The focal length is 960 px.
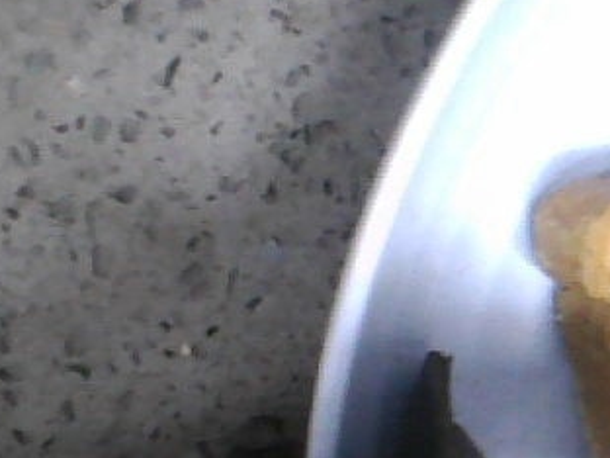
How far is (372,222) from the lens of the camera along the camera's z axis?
0.101m

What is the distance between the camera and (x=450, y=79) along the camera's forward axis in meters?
0.101

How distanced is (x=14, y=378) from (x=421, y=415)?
0.051m

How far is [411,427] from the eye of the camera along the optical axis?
120mm

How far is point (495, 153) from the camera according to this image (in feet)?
0.422

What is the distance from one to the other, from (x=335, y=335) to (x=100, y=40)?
47 mm

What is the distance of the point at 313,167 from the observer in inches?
5.06

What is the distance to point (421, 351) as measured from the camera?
0.420 feet

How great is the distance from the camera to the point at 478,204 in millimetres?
128

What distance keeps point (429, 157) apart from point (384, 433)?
3.6 cm

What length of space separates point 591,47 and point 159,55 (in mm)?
58

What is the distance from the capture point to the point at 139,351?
0.125 metres

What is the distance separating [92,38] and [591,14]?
0.065 m

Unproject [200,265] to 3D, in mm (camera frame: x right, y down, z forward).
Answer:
(-14, 5, 126)

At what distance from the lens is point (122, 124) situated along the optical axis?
12.2cm

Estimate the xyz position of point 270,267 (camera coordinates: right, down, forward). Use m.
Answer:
(-0.005, 0.005, 0.129)

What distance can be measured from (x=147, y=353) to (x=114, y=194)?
21 mm

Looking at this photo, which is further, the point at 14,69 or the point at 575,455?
the point at 575,455

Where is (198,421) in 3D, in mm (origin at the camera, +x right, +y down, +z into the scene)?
(-14, 26, 128)
